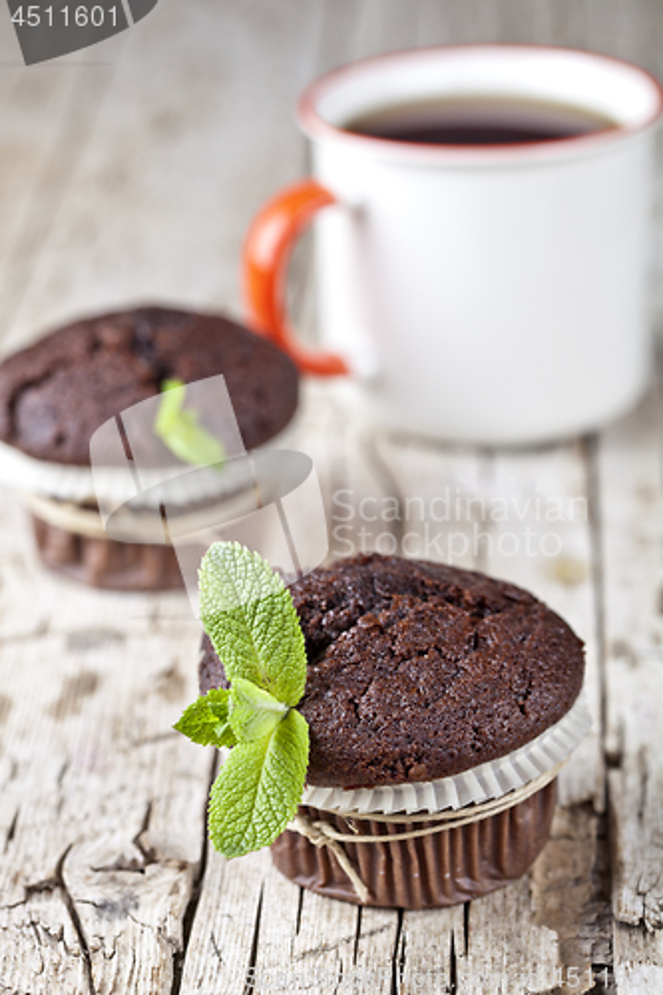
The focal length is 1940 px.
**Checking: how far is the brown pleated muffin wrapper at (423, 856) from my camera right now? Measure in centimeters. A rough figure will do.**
~38 cm.

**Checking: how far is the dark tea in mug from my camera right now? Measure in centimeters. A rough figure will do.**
~52 cm.

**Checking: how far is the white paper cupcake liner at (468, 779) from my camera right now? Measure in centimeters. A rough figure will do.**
~37 cm.

